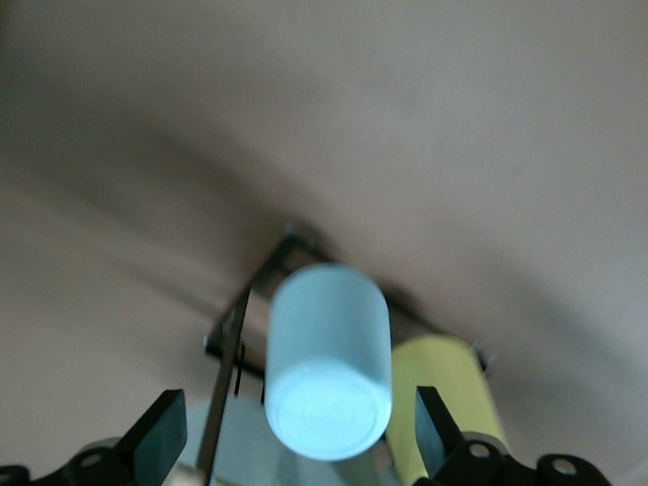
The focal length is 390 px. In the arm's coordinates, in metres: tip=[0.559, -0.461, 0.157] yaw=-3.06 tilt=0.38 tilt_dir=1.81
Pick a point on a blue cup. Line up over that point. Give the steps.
Blue cup: pixel (330, 365)
Where the gripper would land: (302, 374)
Error right in the picture: about 0.012 m
Error up in the picture: about 0.005 m
Picture right, in the arm's axes = (cos(yaw), sin(yaw)) = (cos(-3.06), sin(-3.06)) = (-0.997, -0.082)
Picture up, in the arm's axes = (-sin(yaw), cos(yaw)) = (0.082, -0.997)
Move = error right * picture right + error up * picture up = 0.012 * (-0.997, -0.082) + 0.005 * (0.082, -0.997) = (-0.012, -0.006) m
Target = tip + move = (0.559, -0.461) + (-0.012, -0.006) = (0.547, -0.467) m
Distance to move = sqrt((-0.012)^2 + (-0.006)^2) = 0.013 m
Already lined up (within 0.02 m)? 0.013 < 0.02, so yes
